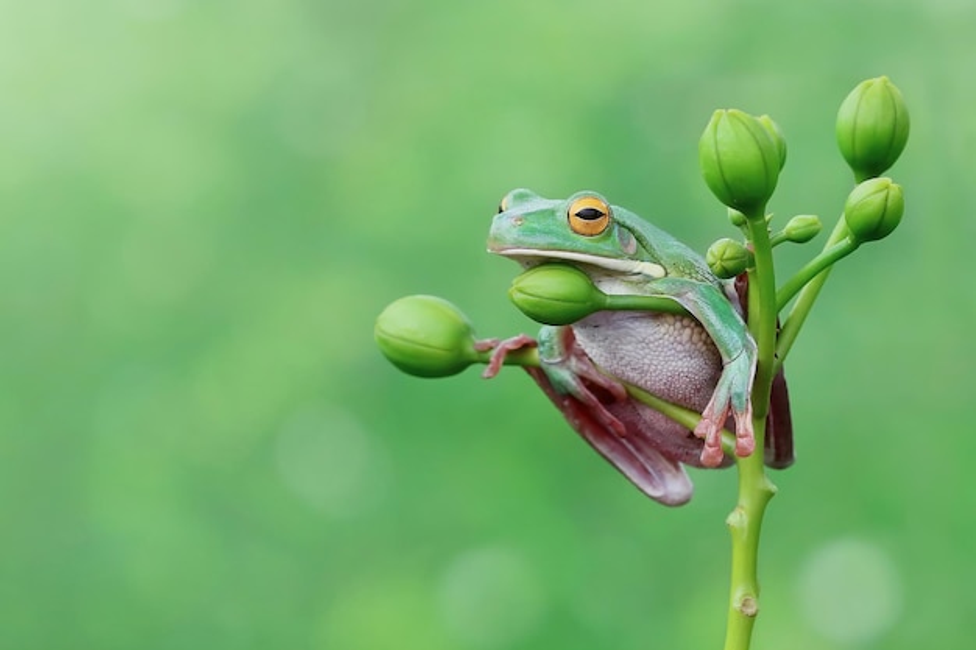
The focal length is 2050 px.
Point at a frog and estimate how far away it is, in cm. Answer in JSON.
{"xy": [640, 345], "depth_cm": 34.7}
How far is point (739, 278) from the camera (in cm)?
34.2
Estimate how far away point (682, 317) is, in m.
0.345
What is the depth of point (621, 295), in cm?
33.7
